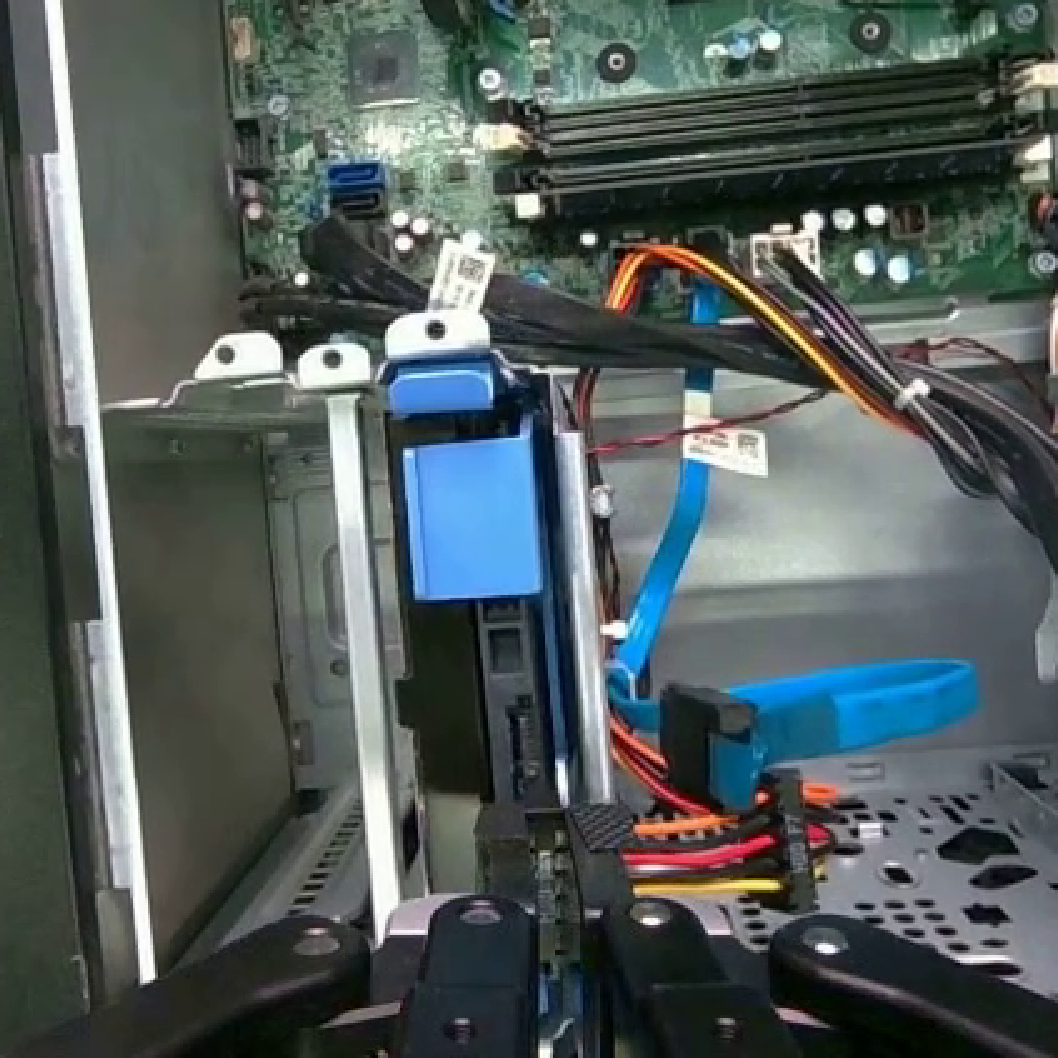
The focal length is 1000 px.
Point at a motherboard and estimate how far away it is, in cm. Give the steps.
Pixel: (544, 58)
Edge pixels: (231, 80), (1051, 80)
Size in the image = 1051 − 231 = 820 px
True size ≈ 24.0 cm
Distance = focal length × true size / size in the image = 1000 × 24.0 / 820 = 29.3 cm
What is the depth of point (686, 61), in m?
0.299
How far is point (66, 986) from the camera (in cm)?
15.7
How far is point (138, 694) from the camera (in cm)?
21.0
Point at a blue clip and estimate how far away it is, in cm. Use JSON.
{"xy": [849, 709], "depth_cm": 19.3}
